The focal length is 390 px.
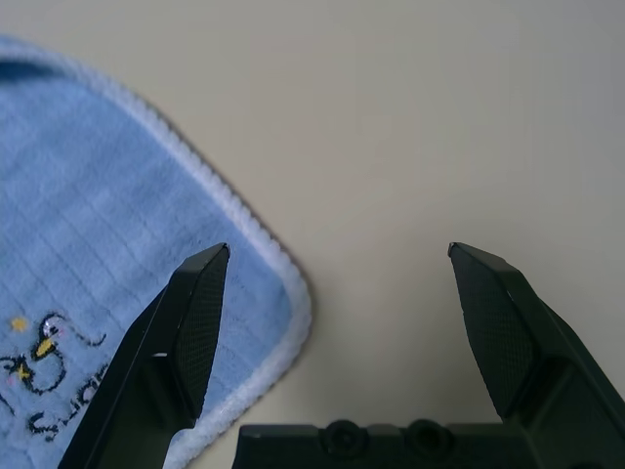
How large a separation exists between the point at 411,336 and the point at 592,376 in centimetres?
10.7

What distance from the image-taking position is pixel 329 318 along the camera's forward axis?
0.578ft

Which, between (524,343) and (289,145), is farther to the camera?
(289,145)

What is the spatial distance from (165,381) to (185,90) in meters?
0.17

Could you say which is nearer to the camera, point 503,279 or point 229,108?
point 503,279

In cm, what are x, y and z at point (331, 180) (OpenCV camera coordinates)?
(1.2, -2.8, 19.8)

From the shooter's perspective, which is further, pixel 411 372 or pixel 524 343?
pixel 411 372

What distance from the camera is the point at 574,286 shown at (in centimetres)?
18.5

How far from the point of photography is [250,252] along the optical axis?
0.18 metres

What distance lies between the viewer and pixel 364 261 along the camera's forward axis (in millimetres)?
185

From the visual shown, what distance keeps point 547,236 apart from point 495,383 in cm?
12.8

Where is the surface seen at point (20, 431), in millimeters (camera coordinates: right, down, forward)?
(-117, 80, 155)

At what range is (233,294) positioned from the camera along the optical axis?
17.4 centimetres

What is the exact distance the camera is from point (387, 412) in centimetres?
16.7

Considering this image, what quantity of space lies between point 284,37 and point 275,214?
10.5 cm

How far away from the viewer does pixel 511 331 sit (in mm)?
88

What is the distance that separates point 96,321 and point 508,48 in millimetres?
261

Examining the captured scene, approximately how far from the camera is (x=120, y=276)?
176 millimetres

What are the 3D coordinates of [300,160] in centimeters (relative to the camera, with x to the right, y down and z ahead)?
(-0.4, -3.8, 20.1)

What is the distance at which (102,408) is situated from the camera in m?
0.07

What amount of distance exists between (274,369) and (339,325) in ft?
0.11
